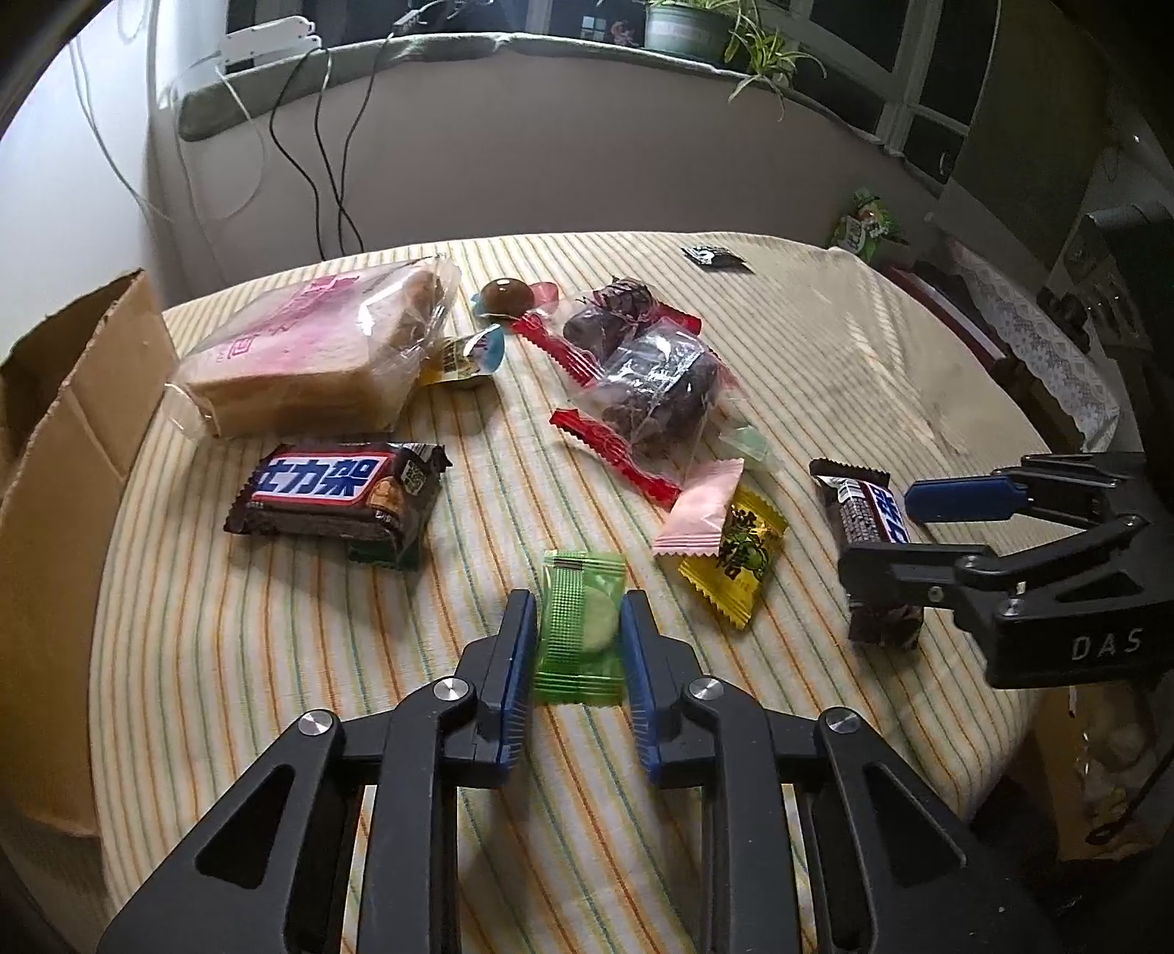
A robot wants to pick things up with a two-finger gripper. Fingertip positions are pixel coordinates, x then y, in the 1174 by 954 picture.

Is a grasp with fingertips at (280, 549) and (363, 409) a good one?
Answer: No

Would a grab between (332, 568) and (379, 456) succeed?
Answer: Yes

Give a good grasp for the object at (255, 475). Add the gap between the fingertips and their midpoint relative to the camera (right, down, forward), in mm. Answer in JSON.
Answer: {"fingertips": [[370, 603], [440, 437]], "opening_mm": 65, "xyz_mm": [-53, 8, 134]}

